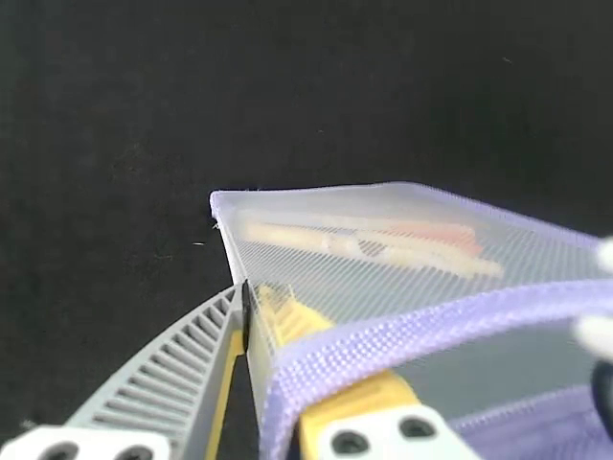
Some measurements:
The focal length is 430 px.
The 3D distance between point x=188, y=396 and point x=170, y=69 comes to 0.300 m.
The distance between the lens and point x=603, y=199 is 0.323 m.
The straight-line distance between point x=603, y=199 and point x=538, y=103 is 0.087 m.
Weighing point x=371, y=359 against point x=170, y=69 for camera distance, the nearer is point x=371, y=359.
Taking point x=188, y=396 as the reference, point x=306, y=62 is farther away by 0.246 m.
The distance between the lens and point x=131, y=408 is 0.087 m.
In camera coordinates, point x=538, y=103 has a depth of 0.336 m.
Measured in 3D, the distance from point x=131, y=408 to point x=306, y=62 is 0.303 m.
